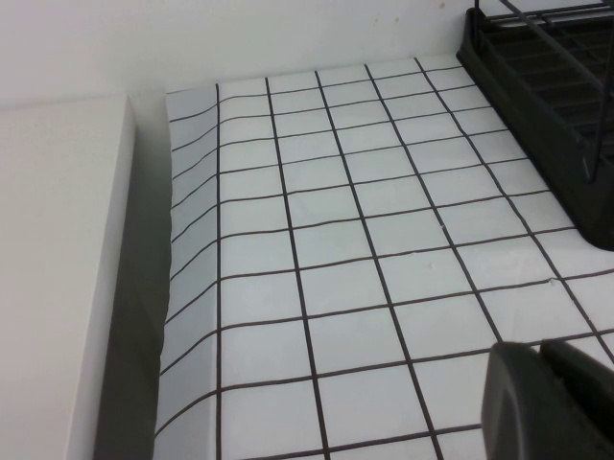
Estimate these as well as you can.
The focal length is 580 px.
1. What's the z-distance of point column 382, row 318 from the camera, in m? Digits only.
0.424
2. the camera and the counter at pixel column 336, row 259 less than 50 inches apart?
Yes
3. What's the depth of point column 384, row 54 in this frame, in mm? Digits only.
737
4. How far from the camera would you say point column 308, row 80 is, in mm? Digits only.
723
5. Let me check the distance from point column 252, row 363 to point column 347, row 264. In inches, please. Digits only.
4.6
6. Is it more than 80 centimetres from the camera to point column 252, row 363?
No
